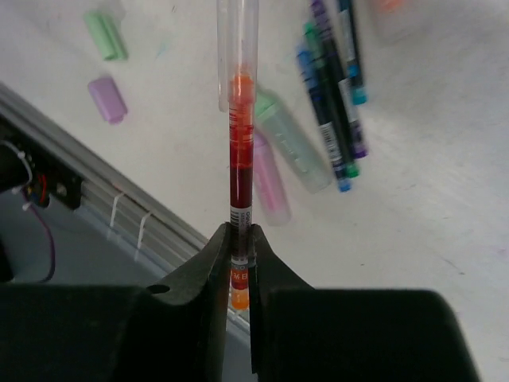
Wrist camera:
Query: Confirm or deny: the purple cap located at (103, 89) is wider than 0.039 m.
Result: no
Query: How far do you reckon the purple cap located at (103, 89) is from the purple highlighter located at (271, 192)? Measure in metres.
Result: I get 0.199 m.
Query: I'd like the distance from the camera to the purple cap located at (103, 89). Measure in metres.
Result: Around 0.310 m.
